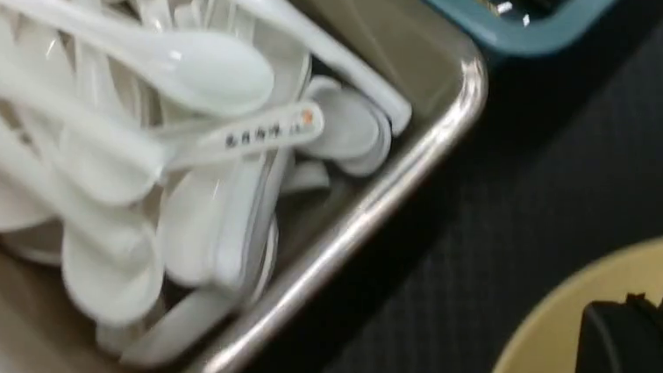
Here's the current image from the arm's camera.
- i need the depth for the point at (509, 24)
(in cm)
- I'd say 35.7cm.
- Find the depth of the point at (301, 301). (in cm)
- Somewhere near 31.2cm.
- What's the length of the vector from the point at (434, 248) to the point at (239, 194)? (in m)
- Roughly 0.120m.
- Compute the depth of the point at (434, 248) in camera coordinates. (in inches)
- Estimated at 16.2in.
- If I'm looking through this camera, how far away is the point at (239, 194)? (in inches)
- The point at (239, 194) sits about 13.4in away.
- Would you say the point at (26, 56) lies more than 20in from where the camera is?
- No
